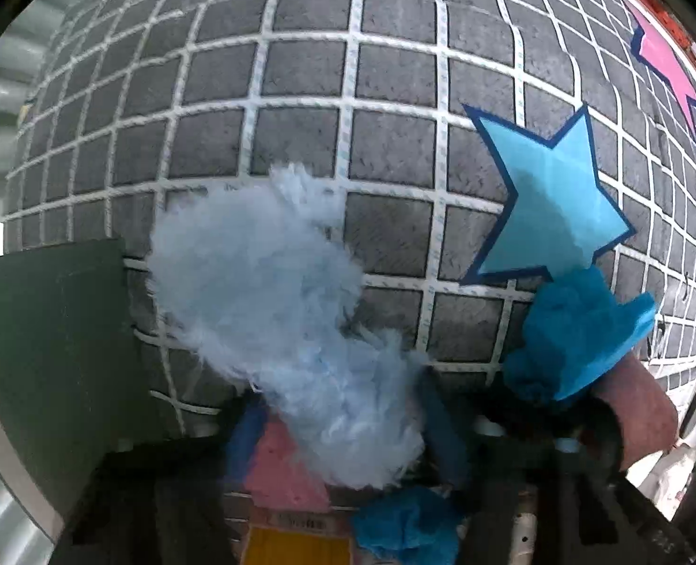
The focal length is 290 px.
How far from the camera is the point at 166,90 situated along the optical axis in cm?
12.2

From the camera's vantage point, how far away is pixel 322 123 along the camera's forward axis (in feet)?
0.428

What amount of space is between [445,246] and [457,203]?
24 mm

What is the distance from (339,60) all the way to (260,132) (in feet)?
0.198

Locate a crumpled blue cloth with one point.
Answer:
[574,336]

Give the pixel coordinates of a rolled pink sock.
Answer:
[635, 402]

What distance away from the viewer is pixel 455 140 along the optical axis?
0.133 m

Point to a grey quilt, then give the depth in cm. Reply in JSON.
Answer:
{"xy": [304, 95], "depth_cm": 12.8}

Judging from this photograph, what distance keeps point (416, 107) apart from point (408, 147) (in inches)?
0.98

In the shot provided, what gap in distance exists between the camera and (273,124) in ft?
0.424

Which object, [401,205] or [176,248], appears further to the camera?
[401,205]

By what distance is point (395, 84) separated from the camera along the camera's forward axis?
0.419 ft

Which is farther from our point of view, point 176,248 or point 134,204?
point 134,204

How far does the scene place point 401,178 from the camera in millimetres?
136

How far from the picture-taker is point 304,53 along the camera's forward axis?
12.3cm

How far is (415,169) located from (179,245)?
11.7 cm

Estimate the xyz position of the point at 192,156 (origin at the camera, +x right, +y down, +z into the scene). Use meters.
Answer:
(-0.083, -0.069, 0.130)

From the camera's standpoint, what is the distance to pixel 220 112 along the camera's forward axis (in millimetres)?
127

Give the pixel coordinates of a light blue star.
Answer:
(555, 203)

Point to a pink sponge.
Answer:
(281, 468)

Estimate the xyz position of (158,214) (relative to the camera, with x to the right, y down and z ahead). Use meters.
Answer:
(-0.103, -0.039, 0.132)
